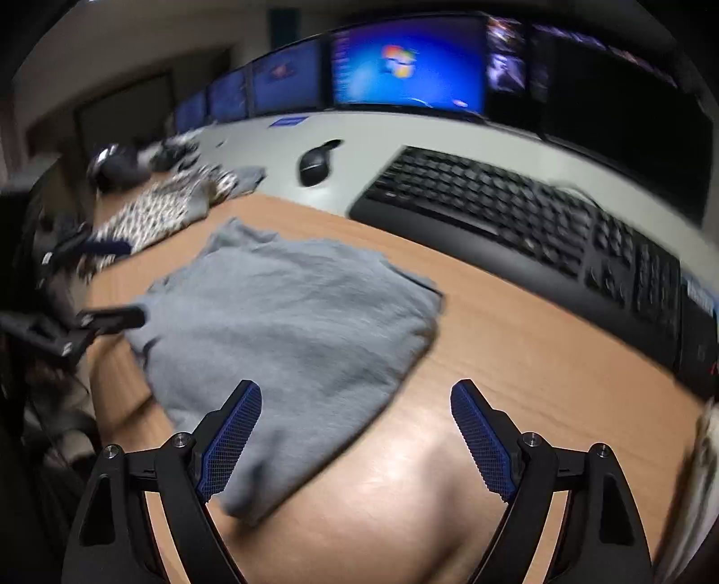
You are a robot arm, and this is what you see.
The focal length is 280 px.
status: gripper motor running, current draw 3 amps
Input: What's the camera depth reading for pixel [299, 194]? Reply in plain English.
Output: About 42.5 cm.
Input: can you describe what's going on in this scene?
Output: a gripper with blue pads is held over a wooden desk where a grey cloth is lying, and another robotic gripper is at the left edge next to it. behind that there's a black keyboard, a mouse and a row of monitors. a patterned cloth sits further back on the left.
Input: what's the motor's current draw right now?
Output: the gripper motor is drawing 3 amps.
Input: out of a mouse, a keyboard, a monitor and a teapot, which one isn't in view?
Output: teapot
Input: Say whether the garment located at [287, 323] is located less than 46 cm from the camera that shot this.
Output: yes
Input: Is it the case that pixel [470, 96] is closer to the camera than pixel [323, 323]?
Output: no
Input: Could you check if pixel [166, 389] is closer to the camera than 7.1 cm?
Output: no
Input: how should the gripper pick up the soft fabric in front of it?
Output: pinch an edge and lift gently
